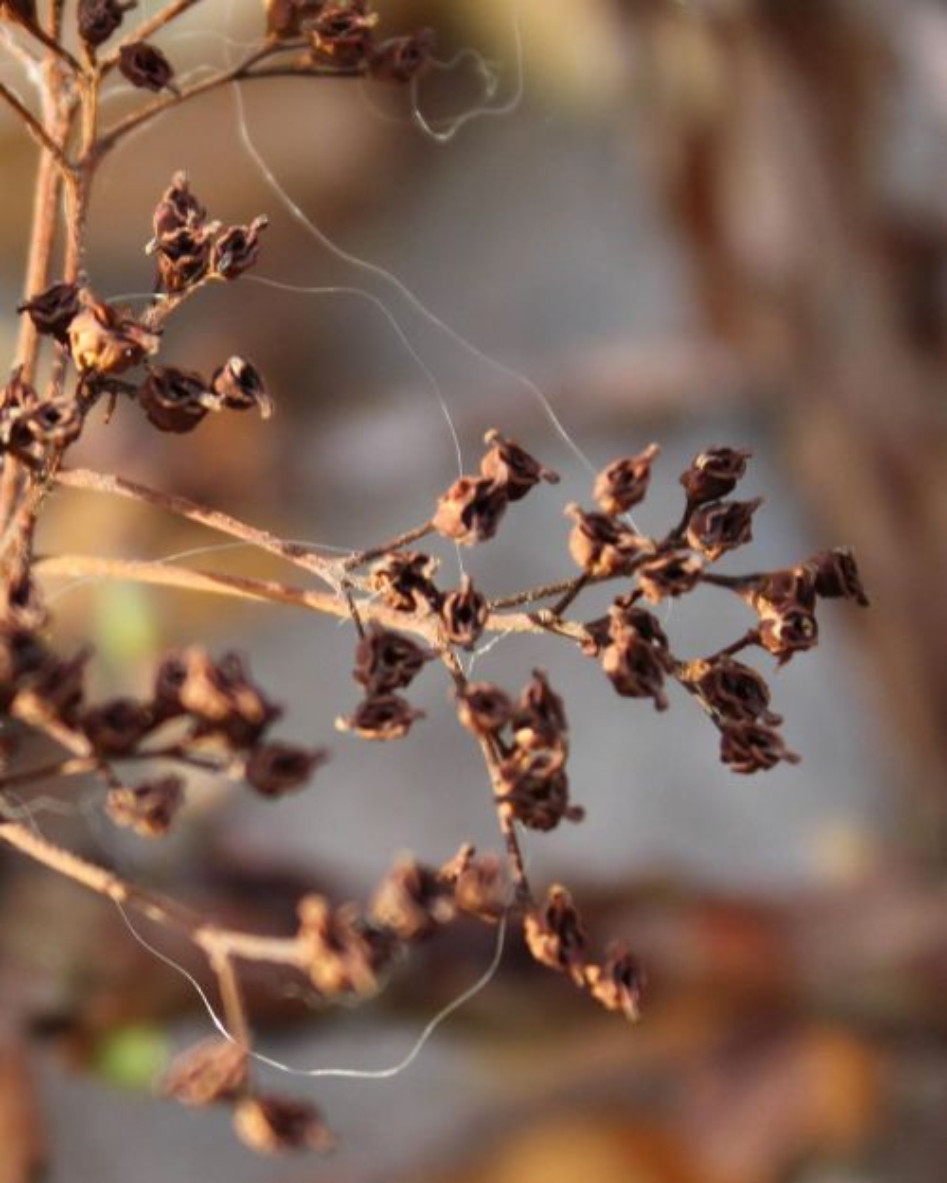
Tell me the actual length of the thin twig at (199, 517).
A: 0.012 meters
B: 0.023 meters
A: 0.012 meters

